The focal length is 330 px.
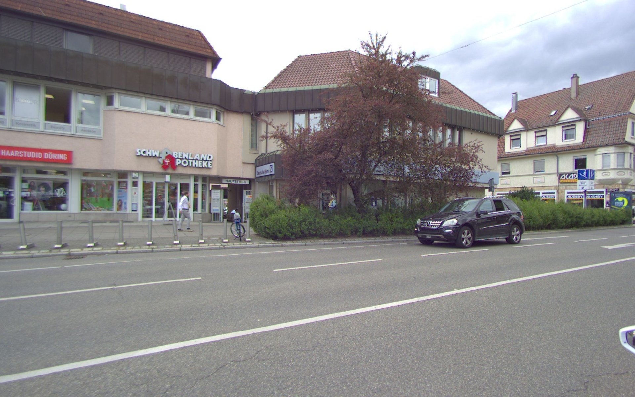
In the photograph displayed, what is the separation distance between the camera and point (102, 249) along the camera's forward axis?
9.73m

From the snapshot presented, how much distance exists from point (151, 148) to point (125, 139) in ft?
4.16

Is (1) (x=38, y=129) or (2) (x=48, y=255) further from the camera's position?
(1) (x=38, y=129)

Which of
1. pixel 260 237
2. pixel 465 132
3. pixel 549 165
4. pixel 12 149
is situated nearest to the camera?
pixel 260 237

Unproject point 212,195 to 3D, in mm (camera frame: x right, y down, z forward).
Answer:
(-6864, -344, 20888)

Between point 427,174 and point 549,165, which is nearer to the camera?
point 427,174

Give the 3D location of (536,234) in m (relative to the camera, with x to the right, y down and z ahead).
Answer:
(10.09, 1.50, 15.14)

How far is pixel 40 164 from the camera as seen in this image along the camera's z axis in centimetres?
1662

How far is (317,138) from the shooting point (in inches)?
589

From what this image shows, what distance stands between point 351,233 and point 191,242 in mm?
6544

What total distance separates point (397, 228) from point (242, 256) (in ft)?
28.1

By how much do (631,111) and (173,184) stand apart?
43089mm

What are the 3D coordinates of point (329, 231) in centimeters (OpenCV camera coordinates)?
(39, 125, 1373)

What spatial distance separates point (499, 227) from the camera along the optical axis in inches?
472

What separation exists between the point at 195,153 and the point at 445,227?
1421 cm

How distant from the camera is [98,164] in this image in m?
17.2

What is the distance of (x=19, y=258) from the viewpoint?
8333 mm

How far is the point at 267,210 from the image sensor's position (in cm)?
1274

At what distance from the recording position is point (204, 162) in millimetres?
19202

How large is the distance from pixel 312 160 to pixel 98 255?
7.75m

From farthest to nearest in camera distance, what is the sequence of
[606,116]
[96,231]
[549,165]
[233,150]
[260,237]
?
1. [549,165]
2. [606,116]
3. [233,150]
4. [96,231]
5. [260,237]

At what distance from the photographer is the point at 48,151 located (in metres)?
16.0
